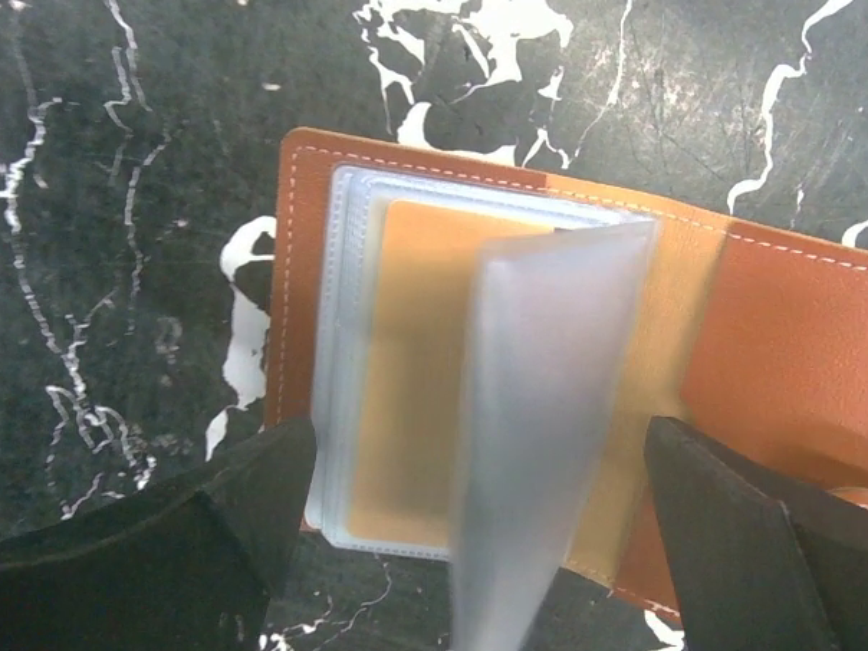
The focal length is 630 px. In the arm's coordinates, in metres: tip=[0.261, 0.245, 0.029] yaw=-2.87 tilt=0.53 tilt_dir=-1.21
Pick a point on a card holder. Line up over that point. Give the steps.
Card holder: pixel (834, 352)
Spot straight below the gripper: (454, 423)
Gap right in the image ~ 0.081 m
Gap up in the image ~ 0.022 m
Image right, in the arm's axes = (cos(yaw), sin(yaw)) = (cos(-2.87), sin(-2.87)) = (-0.963, -0.268)
Image up, in the arm's axes = (-sin(yaw), cos(yaw)) = (0.268, -0.963)
Move = gap right * image right + gap up * image up = 0.081 * (-0.963, -0.268) + 0.022 * (0.268, -0.963) = (-0.072, -0.043) m
Goal = tip + move = (0.261, 0.245) + (-0.072, -0.043) = (0.189, 0.202) m
Length of the move = sqrt((-0.072)**2 + (-0.043)**2) = 0.084 m
Lined up to begin with (within 0.02 m)? 0.084 >= 0.02, so no
